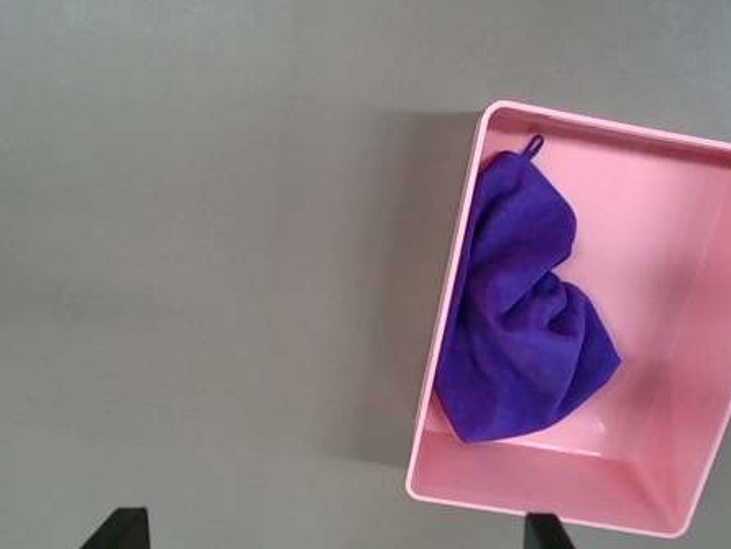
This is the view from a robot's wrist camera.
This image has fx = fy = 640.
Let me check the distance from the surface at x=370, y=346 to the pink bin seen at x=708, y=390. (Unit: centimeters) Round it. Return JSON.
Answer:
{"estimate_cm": 29}
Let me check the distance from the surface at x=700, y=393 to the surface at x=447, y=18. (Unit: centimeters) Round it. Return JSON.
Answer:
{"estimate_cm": 37}
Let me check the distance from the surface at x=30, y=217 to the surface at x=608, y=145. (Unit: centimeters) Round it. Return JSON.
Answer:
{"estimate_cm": 51}
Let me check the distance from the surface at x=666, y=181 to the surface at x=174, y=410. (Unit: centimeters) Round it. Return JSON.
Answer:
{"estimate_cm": 50}
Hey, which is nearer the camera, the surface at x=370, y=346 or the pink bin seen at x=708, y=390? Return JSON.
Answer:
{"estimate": "pink bin seen at x=708, y=390"}
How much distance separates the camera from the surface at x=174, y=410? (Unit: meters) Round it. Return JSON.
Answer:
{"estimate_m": 0.62}
